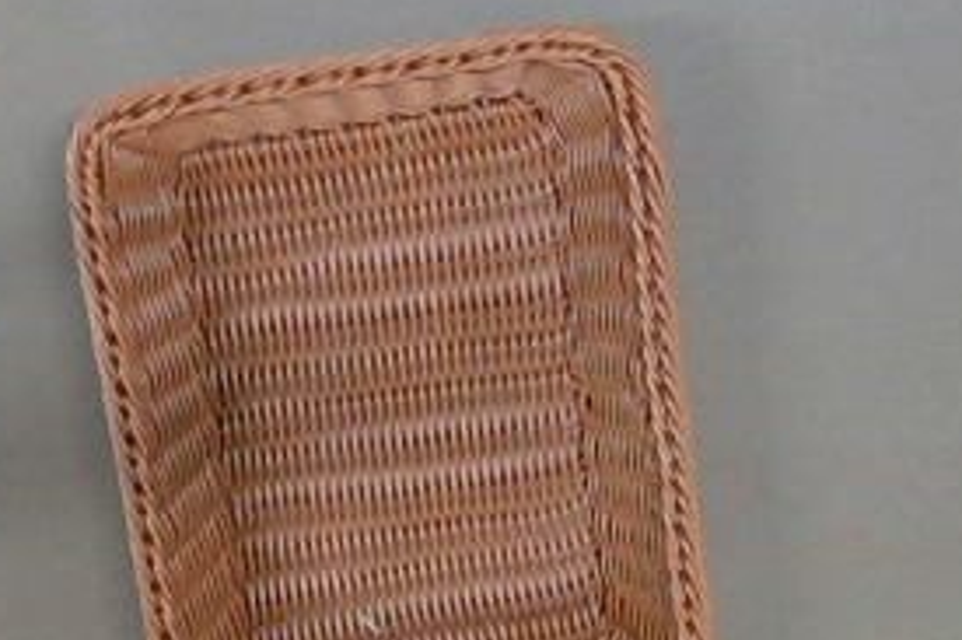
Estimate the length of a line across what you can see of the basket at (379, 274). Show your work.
Actual size ≈ 24.5 cm
Edges: (120, 474), (681, 392)
Size in the image = sqrt((681 - 120)^2 + (474 - 392)^2) = 567 px
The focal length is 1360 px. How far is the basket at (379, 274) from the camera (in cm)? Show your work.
Depth = focal length * actual size / size in the image = 1360 * 24.5 / 567 = 58.8 cm
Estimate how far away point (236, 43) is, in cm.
61.2
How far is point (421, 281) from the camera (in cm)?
62.7
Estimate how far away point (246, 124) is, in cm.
60.7
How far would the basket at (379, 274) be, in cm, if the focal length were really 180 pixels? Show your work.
Depth = focal length * actual size / size in the image = 180 * 24.5 / 567 = 7.8 cm
